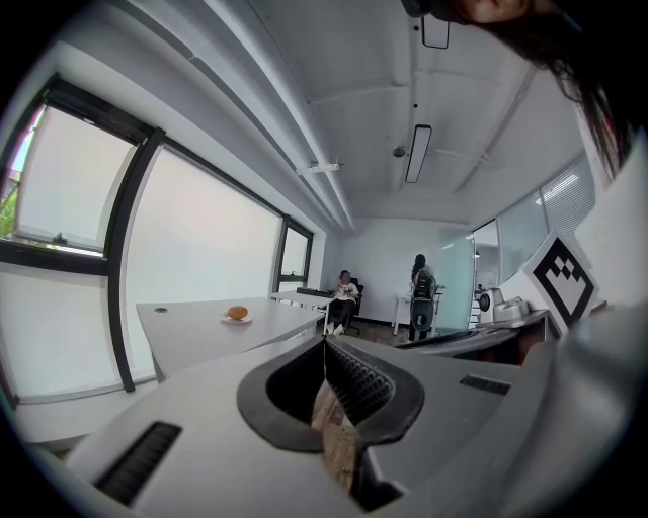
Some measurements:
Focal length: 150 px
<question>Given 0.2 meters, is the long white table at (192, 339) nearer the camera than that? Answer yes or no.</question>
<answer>no</answer>
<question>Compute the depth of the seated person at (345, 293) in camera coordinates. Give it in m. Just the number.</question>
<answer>2.76</answer>
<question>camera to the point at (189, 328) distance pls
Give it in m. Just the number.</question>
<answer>0.43</answer>
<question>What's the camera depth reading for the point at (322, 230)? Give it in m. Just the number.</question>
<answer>2.64</answer>
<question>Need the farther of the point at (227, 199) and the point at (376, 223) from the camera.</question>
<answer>point at (376, 223)</answer>
